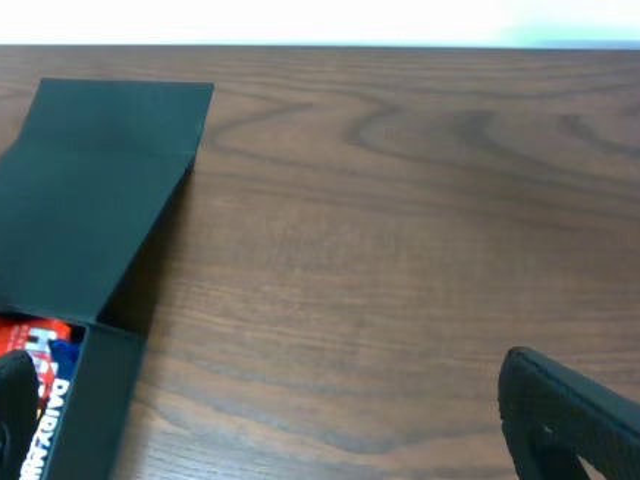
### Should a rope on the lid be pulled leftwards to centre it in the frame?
No.

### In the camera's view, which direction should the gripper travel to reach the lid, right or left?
Left.

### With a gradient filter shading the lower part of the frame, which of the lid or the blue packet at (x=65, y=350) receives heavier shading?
The blue packet.

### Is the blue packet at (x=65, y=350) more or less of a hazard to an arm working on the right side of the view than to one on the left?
Less.

